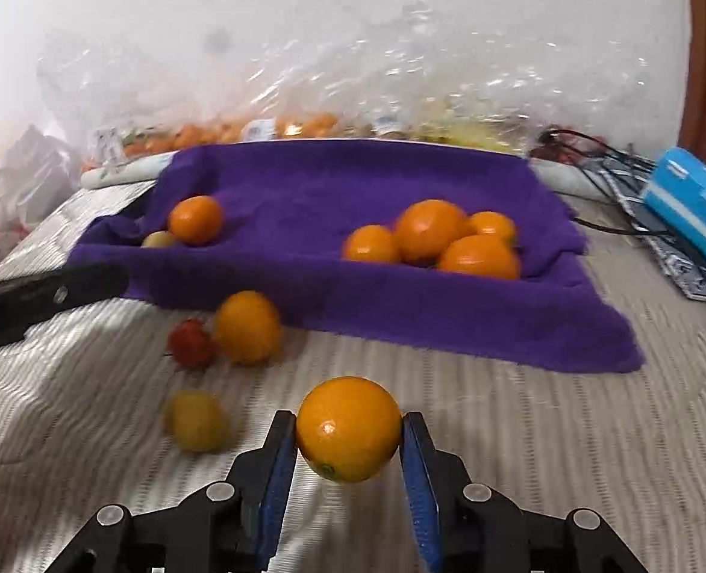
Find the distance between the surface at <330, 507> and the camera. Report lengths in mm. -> Approximately 120mm.
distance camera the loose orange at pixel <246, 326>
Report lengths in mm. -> Approximately 166mm.
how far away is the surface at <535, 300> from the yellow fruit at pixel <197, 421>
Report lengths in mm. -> Approximately 156mm.
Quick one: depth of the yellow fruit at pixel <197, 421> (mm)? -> Approximately 132mm.
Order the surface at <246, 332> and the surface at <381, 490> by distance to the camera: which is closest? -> The surface at <381, 490>.
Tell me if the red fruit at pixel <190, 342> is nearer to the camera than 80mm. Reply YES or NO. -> NO.
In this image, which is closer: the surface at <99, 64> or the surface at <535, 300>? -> The surface at <535, 300>.
